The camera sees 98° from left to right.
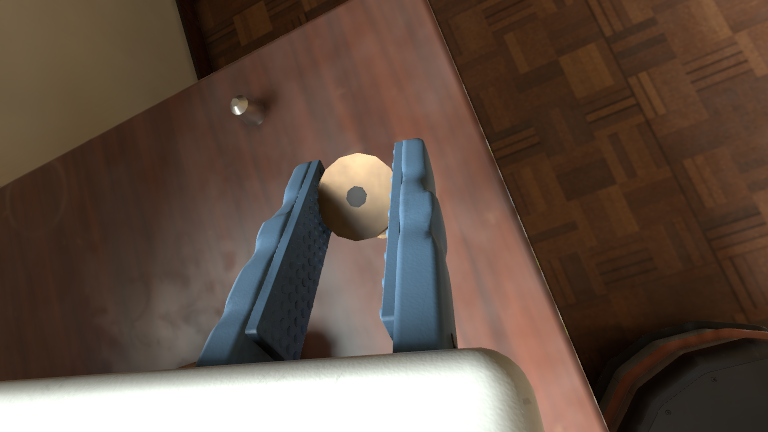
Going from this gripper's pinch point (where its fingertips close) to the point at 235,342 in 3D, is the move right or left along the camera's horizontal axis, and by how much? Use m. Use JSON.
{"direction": "left", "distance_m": 0.041}

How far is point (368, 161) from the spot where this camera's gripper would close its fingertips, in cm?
1.8

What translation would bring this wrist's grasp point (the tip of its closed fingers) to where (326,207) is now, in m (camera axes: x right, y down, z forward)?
(-0.028, 0.017, -0.010)

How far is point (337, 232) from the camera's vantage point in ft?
0.41

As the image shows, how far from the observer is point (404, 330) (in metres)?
0.07

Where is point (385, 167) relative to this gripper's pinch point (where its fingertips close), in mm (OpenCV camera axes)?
(-6, 3, -15)

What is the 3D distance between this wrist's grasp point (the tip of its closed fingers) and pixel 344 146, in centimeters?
10.9

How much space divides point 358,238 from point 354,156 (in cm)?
3.0

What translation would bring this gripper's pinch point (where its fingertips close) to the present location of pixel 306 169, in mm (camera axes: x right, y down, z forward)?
(-36, 2, -4)

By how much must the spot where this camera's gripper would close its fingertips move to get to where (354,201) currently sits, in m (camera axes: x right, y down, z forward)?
(-0.017, 0.015, -0.013)

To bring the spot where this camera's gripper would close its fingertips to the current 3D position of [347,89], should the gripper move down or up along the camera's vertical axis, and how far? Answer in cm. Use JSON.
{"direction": "up", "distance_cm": 6.9}

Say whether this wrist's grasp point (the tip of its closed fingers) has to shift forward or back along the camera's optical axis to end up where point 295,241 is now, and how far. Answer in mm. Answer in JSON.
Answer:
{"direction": "back", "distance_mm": 30}

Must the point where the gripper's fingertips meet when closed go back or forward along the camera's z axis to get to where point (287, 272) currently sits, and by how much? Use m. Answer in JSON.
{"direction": "back", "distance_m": 0.039}

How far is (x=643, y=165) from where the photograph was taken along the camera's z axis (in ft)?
2.65

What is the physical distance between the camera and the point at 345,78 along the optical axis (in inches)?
9.39

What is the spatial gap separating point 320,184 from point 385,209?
0.088ft

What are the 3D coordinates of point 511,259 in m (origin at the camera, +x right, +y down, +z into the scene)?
(0.077, 0.026, 0.204)

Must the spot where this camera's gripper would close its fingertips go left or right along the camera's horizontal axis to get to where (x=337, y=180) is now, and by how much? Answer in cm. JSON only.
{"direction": "left", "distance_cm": 2.4}

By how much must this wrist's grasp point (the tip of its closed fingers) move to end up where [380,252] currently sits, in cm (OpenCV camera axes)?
(-0.9, 4.4, 8.8)

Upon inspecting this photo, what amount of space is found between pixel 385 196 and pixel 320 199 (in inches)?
0.98
